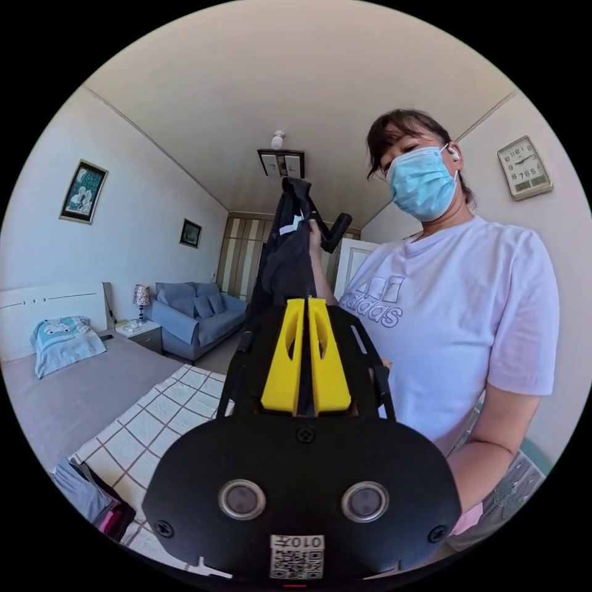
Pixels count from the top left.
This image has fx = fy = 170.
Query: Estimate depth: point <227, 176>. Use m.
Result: Looks like 2.464 m.
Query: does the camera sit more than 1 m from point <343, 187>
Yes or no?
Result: Yes.
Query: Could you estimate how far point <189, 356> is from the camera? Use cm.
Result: Roughly 197.5 cm from the viewpoint.
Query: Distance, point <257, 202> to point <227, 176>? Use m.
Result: Just about 1.209 m.
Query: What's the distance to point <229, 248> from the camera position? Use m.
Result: The camera is 4.426 m from point <229, 248>.
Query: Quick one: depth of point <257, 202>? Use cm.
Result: About 362.8 cm.
